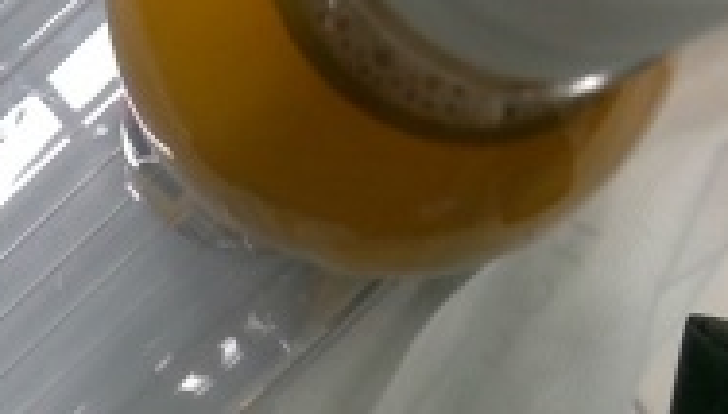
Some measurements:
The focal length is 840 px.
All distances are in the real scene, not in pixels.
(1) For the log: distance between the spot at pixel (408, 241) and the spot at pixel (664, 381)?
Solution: The spot at pixel (408, 241) and the spot at pixel (664, 381) are 15.8 centimeters apart.
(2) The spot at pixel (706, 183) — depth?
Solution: In this image, the depth of the spot at pixel (706, 183) is roughly 16.2 centimeters.
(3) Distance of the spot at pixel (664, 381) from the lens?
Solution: From the viewpoint of this photo, the spot at pixel (664, 381) is 23.8 centimeters away.
